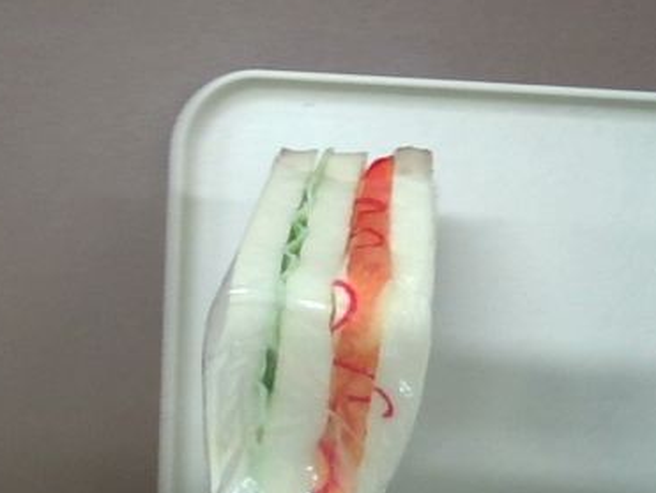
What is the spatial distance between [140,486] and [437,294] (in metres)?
0.16

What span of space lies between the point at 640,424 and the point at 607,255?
0.07 meters

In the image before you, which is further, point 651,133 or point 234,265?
point 651,133

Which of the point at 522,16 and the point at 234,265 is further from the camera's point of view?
the point at 522,16

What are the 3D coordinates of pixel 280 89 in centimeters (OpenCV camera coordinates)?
(-2.0, -6.6, 29.8)

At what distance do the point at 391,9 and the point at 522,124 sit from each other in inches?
2.84

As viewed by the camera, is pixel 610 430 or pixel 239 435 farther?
pixel 610 430

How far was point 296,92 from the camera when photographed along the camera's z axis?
29.8 cm

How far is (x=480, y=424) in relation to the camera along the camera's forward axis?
290 millimetres

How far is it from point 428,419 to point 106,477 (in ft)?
0.50

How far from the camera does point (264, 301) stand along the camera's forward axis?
0.15 metres

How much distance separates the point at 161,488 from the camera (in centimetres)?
30.7

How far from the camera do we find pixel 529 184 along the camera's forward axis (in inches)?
11.31

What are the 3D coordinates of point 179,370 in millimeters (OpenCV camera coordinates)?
(-66, 56, 304)

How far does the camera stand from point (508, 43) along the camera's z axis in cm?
28.9

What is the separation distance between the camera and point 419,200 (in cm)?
18.0

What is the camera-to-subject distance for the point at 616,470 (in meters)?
0.28
